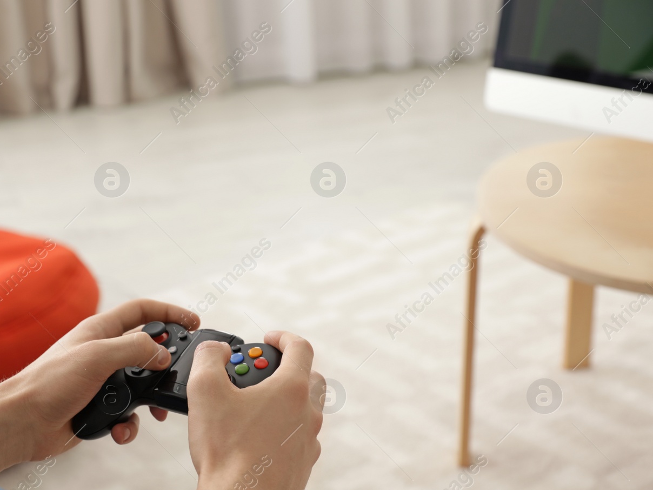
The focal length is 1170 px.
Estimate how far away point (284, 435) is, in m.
1.21
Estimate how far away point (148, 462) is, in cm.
210.6
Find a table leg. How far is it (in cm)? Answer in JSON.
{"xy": [470, 344], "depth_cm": 195.7}
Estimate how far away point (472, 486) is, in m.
1.99
